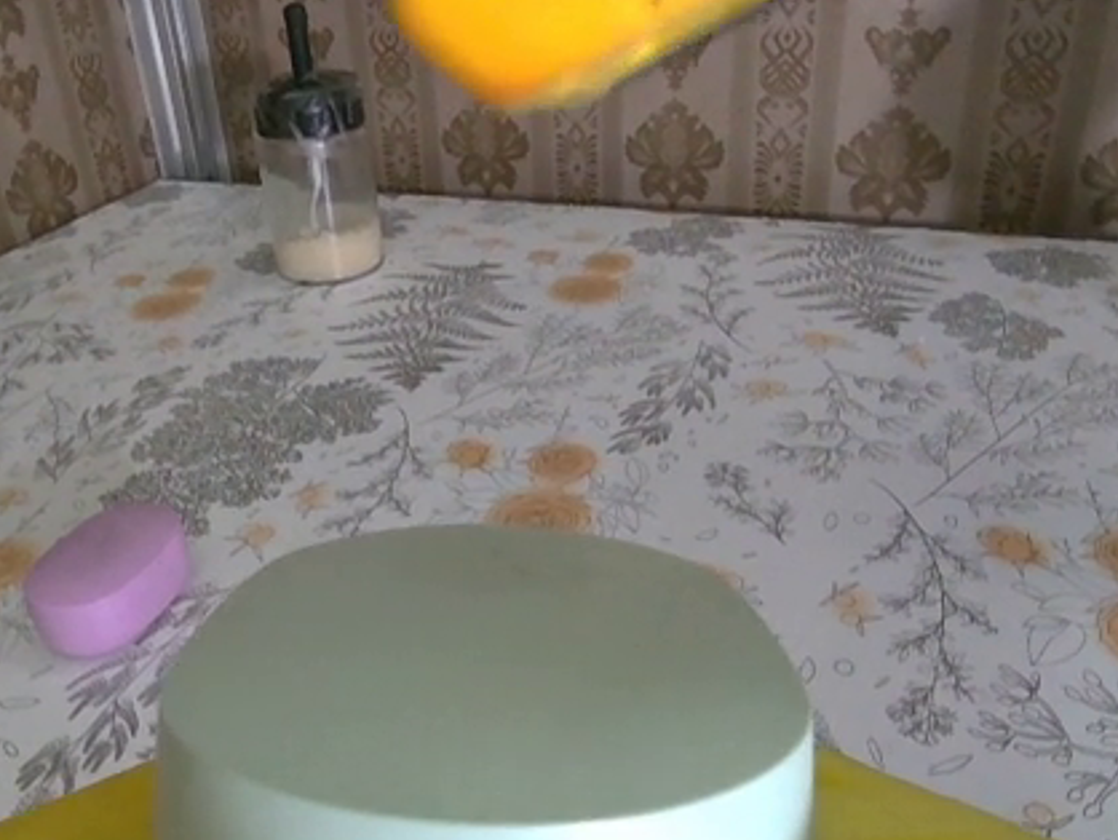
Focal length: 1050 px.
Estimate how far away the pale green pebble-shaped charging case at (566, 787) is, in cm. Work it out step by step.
Real size ≈ 3.4 cm
Edge pixels: (159, 787), (814, 787)
Apparent size = 814 - 159 = 655 px
Distance from the camera = focal length · real size / apparent size = 1050 · 3.4 / 655 = 5.5 cm
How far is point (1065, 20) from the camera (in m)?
0.584
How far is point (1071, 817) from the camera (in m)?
0.258
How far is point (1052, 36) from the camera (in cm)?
59.0
